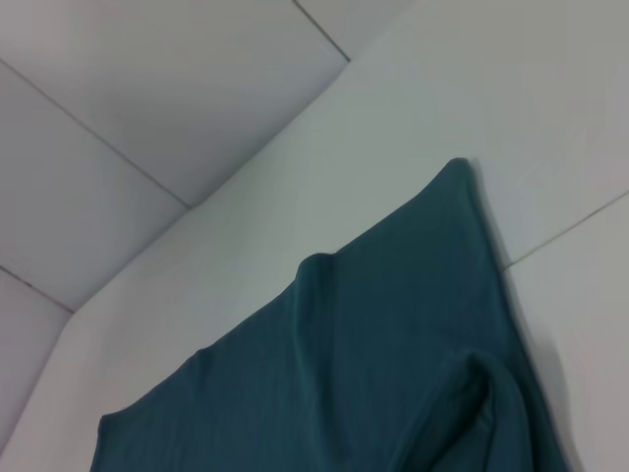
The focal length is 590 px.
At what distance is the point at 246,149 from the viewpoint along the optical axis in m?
1.009

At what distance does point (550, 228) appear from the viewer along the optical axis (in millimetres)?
382

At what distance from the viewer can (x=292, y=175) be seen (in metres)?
0.805

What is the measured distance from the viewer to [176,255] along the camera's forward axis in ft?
3.195

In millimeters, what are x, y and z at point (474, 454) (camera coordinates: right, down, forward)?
(80, 113, 312)

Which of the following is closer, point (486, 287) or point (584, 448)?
point (584, 448)

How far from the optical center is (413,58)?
744 mm

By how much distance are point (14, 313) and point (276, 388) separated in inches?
33.93

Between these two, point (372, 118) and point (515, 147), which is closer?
point (515, 147)

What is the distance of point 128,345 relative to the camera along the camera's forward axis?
86.7 centimetres

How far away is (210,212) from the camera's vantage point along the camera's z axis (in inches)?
38.78

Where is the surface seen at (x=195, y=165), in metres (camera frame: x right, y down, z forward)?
(-0.217, -0.125, 1.033)

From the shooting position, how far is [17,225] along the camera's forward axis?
112.9 centimetres

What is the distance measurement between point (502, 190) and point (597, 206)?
0.281ft

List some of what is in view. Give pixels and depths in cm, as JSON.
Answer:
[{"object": "shirt", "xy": [392, 355], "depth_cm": 41.3}]

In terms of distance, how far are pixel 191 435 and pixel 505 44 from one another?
47.8 cm

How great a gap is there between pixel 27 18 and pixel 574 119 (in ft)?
2.655

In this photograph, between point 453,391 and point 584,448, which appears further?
point 453,391
